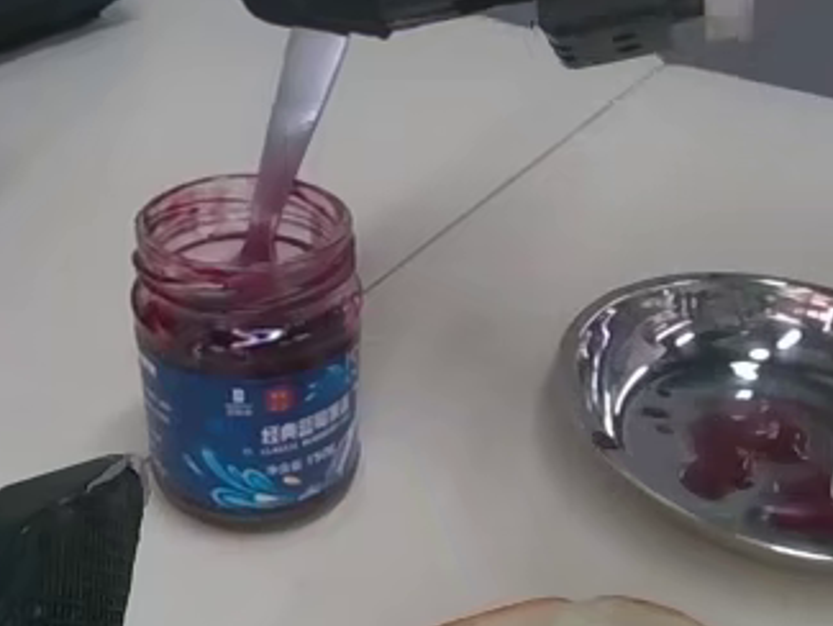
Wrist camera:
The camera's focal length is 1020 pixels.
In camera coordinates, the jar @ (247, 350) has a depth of 0.231 m.
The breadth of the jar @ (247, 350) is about 0.052 m.
